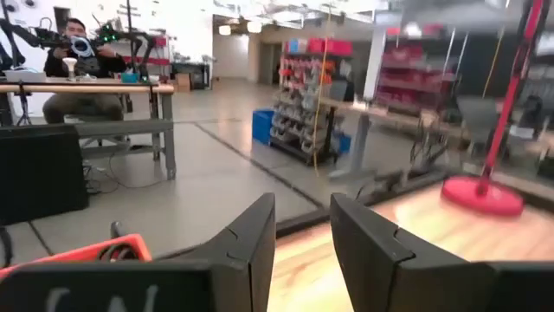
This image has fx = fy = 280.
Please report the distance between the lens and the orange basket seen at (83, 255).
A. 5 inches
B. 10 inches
B
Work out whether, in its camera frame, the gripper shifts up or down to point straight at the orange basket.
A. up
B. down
B
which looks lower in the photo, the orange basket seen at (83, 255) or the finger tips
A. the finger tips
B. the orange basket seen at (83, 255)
B
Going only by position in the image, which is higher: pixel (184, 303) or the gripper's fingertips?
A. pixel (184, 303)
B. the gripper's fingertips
B
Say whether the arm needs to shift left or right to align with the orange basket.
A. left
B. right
A
